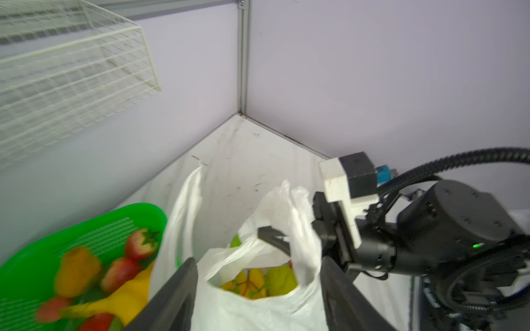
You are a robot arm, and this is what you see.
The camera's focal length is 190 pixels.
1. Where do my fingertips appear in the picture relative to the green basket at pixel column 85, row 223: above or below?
below
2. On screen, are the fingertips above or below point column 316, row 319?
above
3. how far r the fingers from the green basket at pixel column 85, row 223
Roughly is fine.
42 cm
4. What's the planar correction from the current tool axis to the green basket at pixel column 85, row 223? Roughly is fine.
33 cm to the left, 17 cm down
